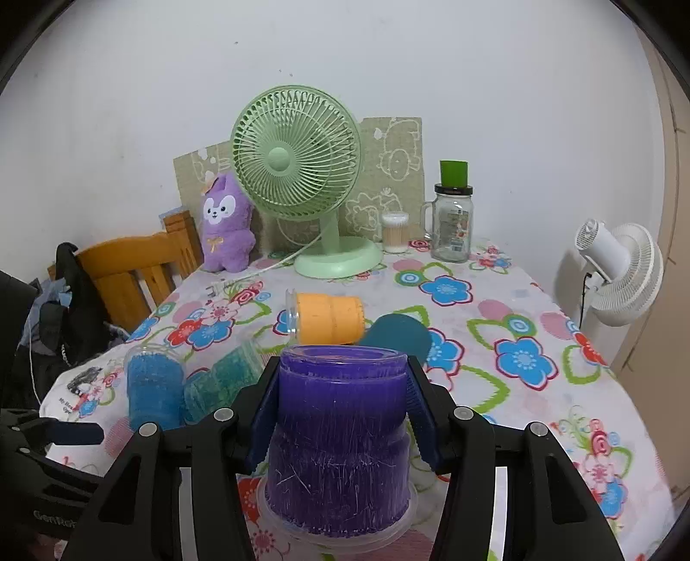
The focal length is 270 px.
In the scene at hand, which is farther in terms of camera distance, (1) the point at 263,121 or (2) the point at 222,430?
(1) the point at 263,121

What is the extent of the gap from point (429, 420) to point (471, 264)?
45.3 cm

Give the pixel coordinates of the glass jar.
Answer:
(451, 227)

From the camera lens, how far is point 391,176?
1.744 feet

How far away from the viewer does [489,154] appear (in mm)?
481

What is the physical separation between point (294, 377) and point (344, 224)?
54.0 centimetres

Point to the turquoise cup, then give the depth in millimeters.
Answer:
(224, 380), 190 millimeters

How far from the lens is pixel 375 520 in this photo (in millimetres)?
69

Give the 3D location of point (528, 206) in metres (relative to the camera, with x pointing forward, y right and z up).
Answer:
(0.529, 0.474, 0.226)

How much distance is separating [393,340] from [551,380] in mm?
184

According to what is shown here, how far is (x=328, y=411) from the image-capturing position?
79 millimetres

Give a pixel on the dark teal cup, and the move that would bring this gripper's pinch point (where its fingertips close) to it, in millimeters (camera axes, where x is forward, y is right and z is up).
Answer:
(398,334), offset (104, 49, 1)

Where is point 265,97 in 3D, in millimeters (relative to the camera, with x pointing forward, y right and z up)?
(294, -112, 286)

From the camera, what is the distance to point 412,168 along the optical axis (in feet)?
1.70

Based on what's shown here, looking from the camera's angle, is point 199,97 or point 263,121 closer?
point 263,121

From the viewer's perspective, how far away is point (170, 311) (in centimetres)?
41.8

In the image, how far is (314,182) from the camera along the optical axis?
0.34m

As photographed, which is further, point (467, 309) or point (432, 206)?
point (432, 206)

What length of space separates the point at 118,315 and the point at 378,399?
105.4 centimetres

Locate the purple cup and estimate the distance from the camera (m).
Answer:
[339, 444], 0.077 m

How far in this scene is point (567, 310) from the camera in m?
0.67
